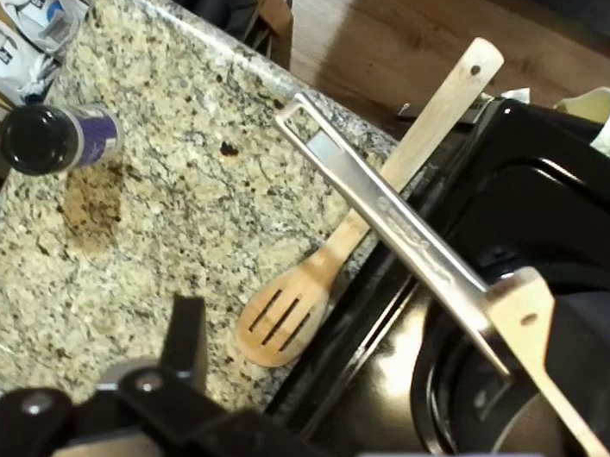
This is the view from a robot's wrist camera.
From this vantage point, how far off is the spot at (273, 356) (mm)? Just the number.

505

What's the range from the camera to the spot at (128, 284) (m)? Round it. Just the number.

0.51

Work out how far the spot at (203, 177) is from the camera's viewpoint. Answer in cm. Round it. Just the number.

49

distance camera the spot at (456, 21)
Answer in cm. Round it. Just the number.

129

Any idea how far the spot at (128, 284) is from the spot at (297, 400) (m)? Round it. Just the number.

0.17

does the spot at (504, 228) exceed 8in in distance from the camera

yep

